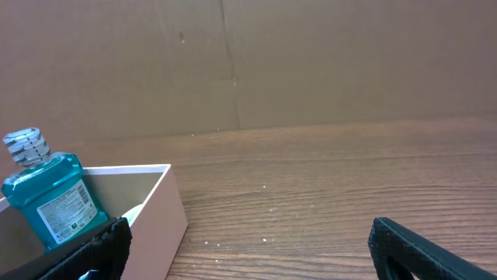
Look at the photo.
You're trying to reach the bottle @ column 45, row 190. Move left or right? left
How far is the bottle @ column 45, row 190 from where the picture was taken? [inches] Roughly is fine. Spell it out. eleven inches
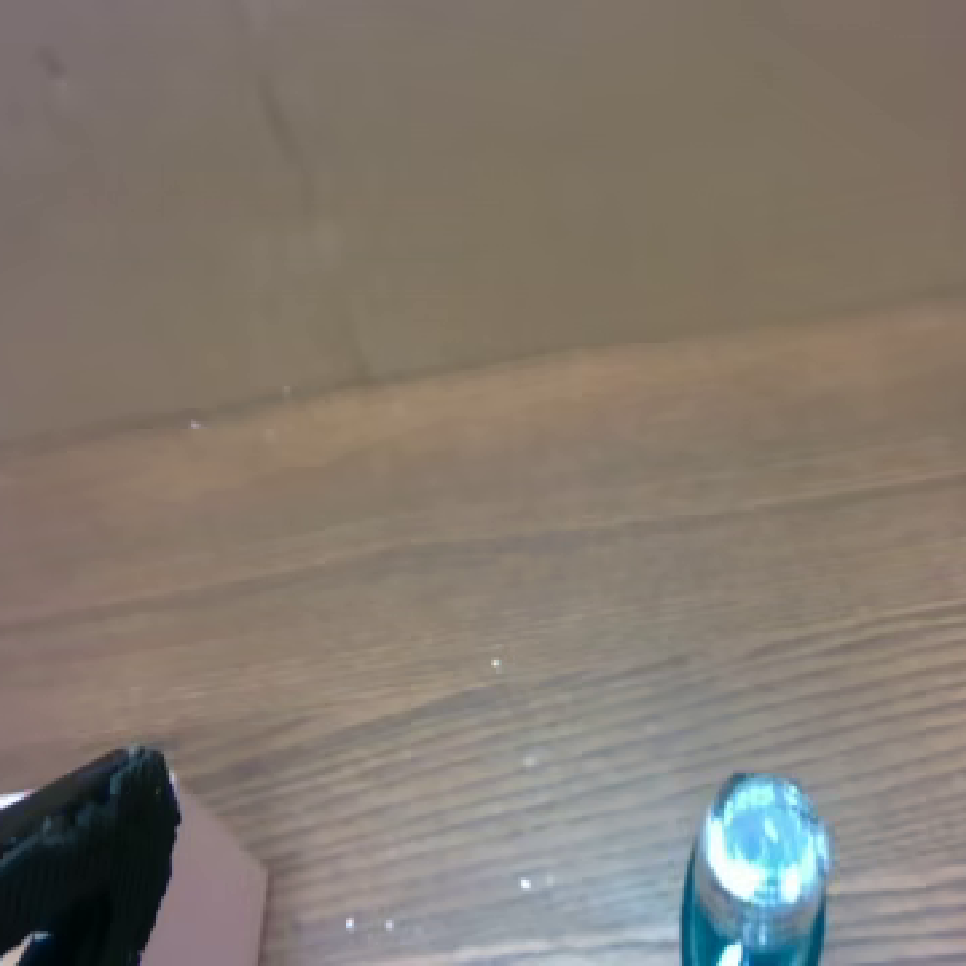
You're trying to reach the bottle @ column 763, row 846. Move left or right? right
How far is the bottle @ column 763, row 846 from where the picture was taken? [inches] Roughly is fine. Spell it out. eight inches
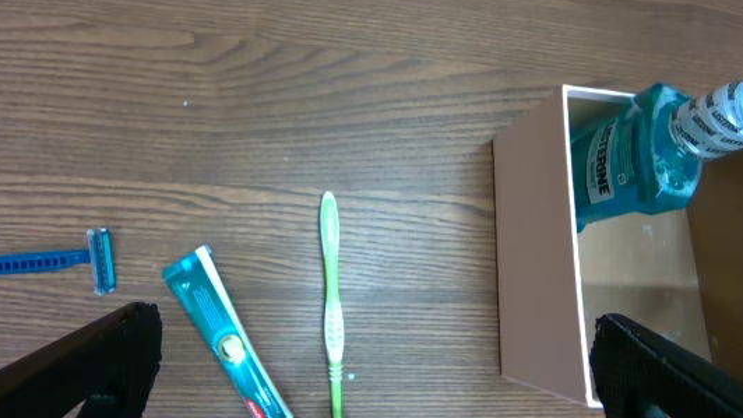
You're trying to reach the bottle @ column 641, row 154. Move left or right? right
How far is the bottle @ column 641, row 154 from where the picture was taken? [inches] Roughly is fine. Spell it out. ten inches
